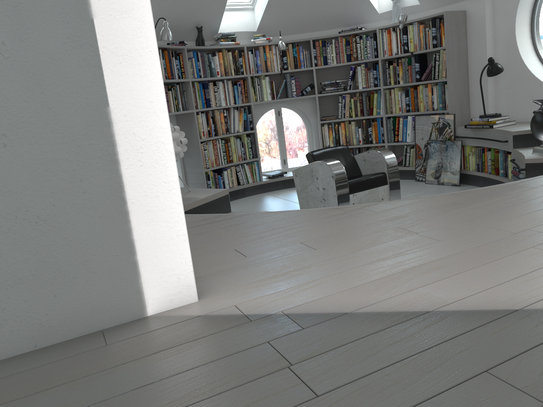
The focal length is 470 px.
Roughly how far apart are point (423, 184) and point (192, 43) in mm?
3545

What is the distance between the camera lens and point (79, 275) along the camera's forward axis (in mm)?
1327

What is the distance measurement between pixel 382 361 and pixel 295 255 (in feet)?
2.59

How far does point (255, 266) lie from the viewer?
1743mm

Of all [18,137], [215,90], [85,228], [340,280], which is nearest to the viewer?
[18,137]

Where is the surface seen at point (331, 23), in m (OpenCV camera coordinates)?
(0.84, -2.34, 6.62)

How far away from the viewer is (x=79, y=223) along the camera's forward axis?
1309 mm

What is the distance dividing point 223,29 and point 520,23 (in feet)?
11.9

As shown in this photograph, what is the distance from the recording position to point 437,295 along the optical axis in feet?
4.35

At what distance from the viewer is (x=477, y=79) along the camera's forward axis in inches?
224

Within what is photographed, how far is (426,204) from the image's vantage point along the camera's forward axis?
2319 millimetres

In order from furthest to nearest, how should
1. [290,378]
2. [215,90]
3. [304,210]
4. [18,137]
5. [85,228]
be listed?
[215,90]
[304,210]
[85,228]
[18,137]
[290,378]

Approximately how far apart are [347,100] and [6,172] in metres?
5.78

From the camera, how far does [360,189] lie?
4549 mm

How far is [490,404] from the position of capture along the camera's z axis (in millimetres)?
866

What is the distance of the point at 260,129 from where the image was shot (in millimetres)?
33006

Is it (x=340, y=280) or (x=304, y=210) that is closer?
(x=340, y=280)

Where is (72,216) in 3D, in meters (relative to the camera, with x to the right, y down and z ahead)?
(-0.55, 0.07, 1.30)

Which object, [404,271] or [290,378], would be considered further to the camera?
[404,271]

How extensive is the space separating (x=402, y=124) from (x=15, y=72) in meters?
5.68

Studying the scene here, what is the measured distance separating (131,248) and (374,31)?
584 centimetres

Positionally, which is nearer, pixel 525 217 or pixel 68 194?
pixel 68 194

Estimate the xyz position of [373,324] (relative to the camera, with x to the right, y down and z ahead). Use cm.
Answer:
(26, 35, 121)
